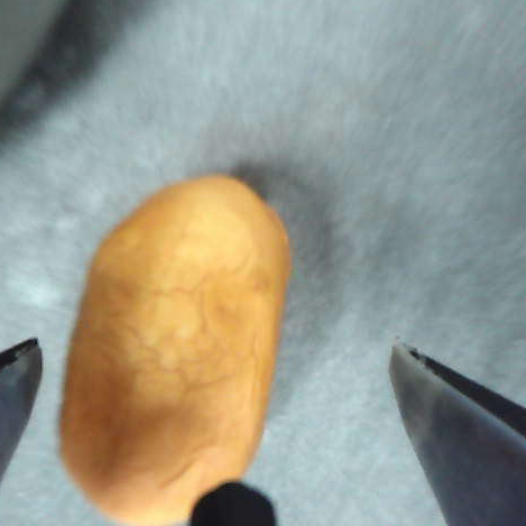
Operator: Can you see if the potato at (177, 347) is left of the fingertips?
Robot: yes
